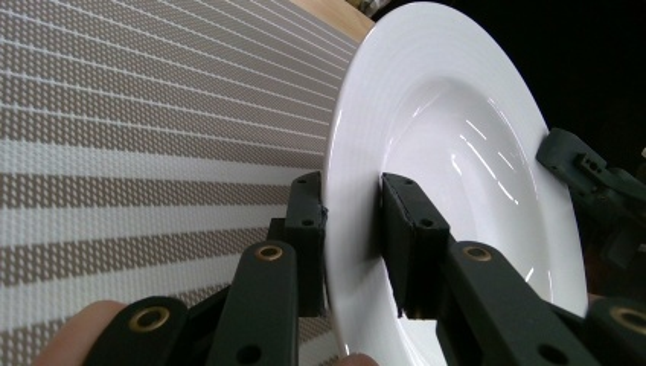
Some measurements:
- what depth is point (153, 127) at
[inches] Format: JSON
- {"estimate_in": 5.5}
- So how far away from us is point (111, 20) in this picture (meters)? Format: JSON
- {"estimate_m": 0.144}
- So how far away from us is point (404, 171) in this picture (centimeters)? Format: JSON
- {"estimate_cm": 15.1}
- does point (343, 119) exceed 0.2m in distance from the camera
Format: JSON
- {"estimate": false}
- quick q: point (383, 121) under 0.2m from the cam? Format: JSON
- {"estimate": true}
